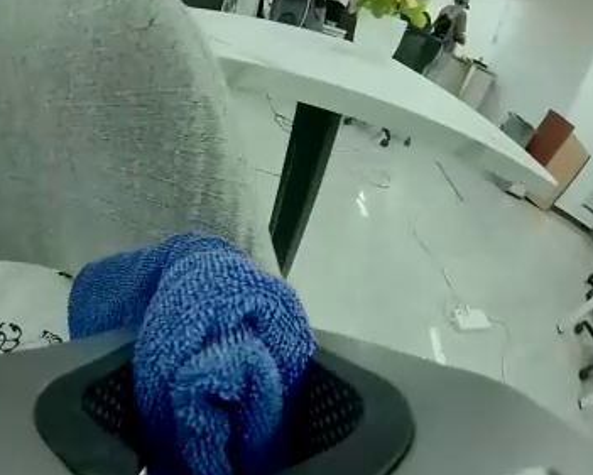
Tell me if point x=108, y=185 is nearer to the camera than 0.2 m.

Yep.

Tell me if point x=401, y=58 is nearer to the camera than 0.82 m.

Nope.

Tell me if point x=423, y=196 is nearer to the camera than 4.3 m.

Yep.

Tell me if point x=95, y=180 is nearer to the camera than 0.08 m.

Nope.

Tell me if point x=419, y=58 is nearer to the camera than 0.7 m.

Nope.

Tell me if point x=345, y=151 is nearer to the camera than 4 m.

Yep.

